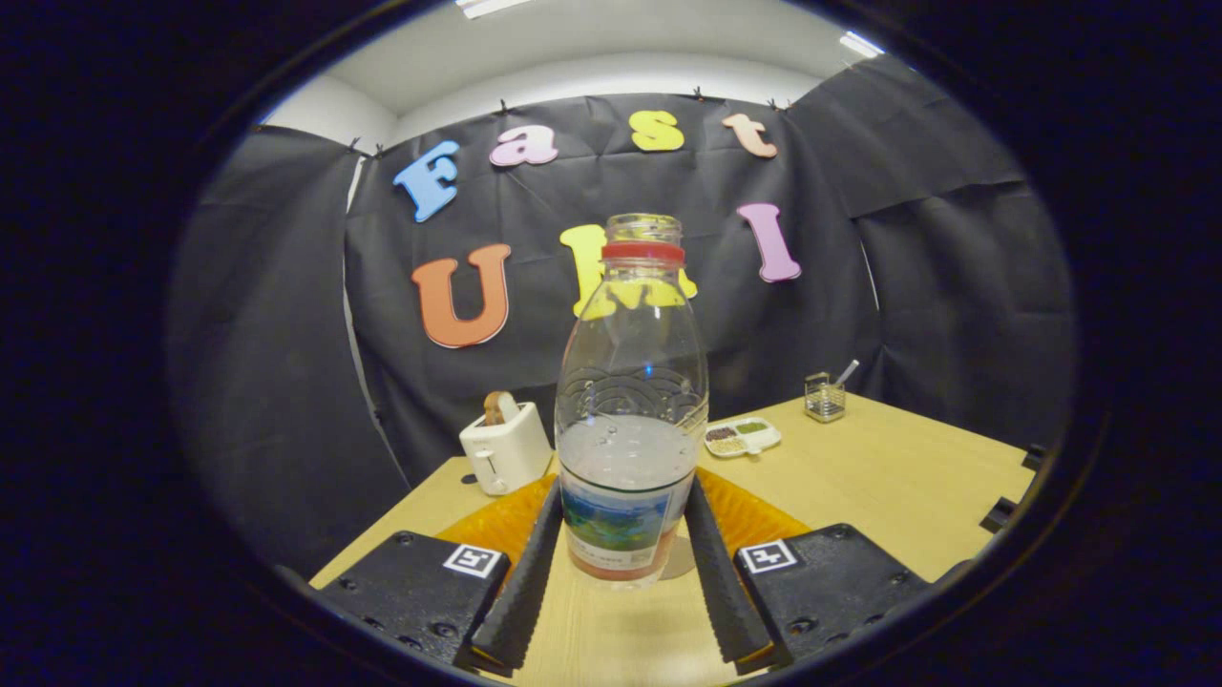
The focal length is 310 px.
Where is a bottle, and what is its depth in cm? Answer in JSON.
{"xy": [634, 368], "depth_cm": 9.5}
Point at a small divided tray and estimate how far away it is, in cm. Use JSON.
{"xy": [736, 437], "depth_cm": 62.0}
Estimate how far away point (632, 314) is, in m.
0.098
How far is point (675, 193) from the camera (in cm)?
86.3
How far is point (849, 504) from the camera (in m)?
0.310
